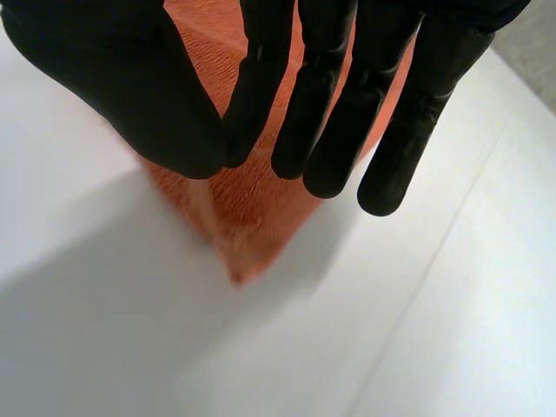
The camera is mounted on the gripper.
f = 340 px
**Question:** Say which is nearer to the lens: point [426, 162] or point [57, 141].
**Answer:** Point [57, 141]

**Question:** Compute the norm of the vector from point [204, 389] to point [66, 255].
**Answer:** 80 millimeters

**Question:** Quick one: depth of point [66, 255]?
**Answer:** 140 millimeters

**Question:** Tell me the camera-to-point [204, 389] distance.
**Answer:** 142 millimeters

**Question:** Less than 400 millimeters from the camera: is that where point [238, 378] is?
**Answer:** Yes

